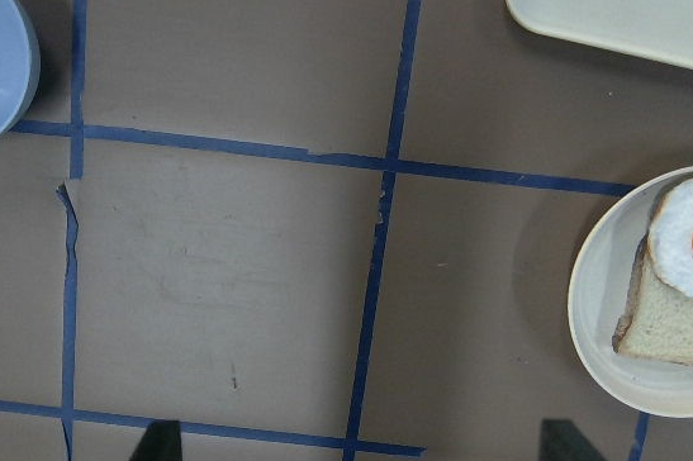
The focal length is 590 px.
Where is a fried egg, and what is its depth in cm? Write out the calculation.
Location: (679, 237)
Opposite edges: (679, 184), (679, 290)
Size in the image = 290 - 184 = 106 px
True size ≈ 8.0 cm
Distance = focal length × true size / size in the image = 590 × 8.0 / 106 = 44.5 cm
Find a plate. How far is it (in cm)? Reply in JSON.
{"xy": [663, 389], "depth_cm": 47.3}
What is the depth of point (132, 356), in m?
0.485
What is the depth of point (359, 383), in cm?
48.7
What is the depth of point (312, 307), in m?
0.474
